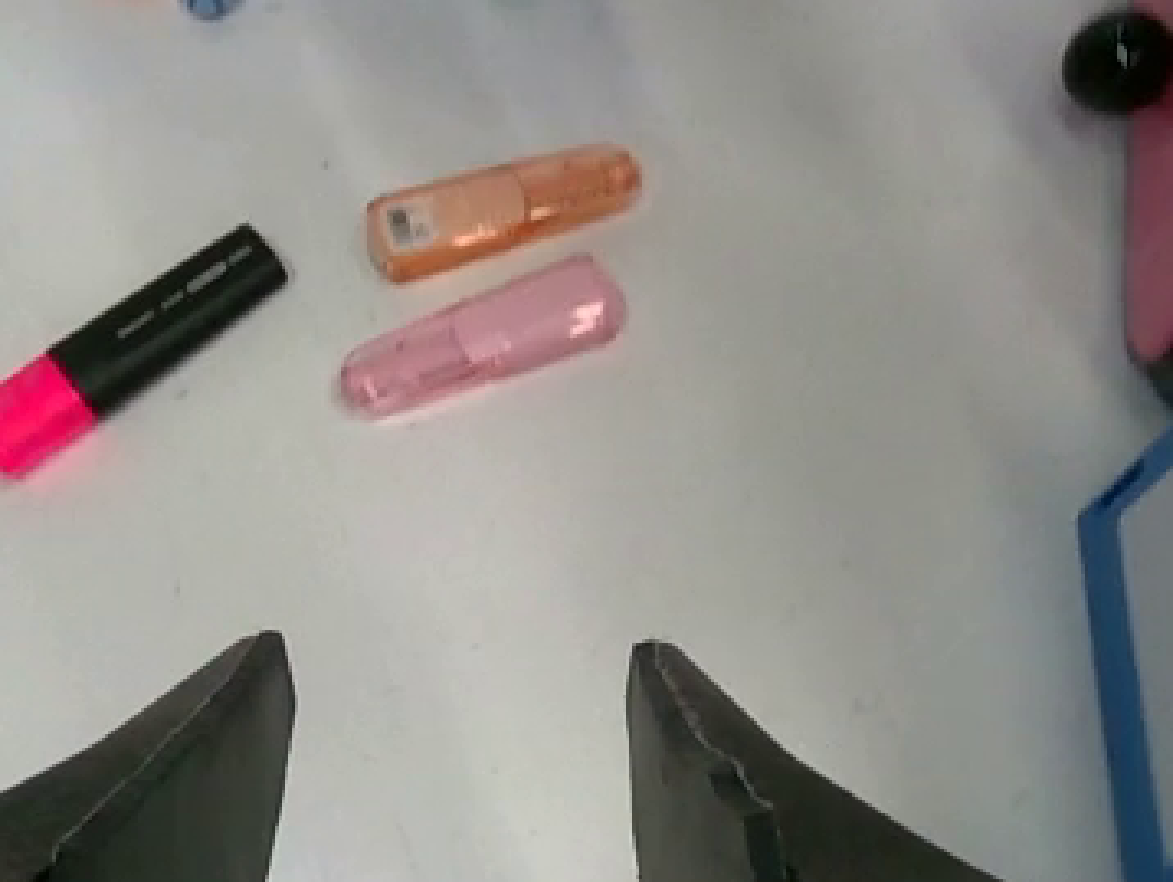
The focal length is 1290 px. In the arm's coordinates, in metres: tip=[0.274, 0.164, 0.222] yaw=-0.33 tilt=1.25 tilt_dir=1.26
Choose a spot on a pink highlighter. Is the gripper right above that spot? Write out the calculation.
Pink highlighter: pixel (558, 313)
Going straight down, the gripper lands at: (522, 869)
Gap right in the picture ≈ 0.009 m
Gap up in the picture ≈ 0.158 m
Picture right, in the arm's axes = (cos(yaw), sin(yaw)) = (cos(-0.33), sin(-0.33)) = (0.946, -0.324)
Picture up, in the arm's axes = (-sin(yaw), cos(yaw)) = (0.324, 0.946)
Move = gap right × picture right + gap up × picture up = 0.009 × (0.946, -0.324) + 0.158 × (0.324, 0.946) = (0.060, 0.147) m
New position = tip + move = (0.274, 0.164) + (0.060, 0.147) = (0.334, 0.311) m
Distance to move = √(0.060² + 0.147²) = 0.159 m
Lined up (within 0.02 m)? 0.159 ≥ 0.02, so no
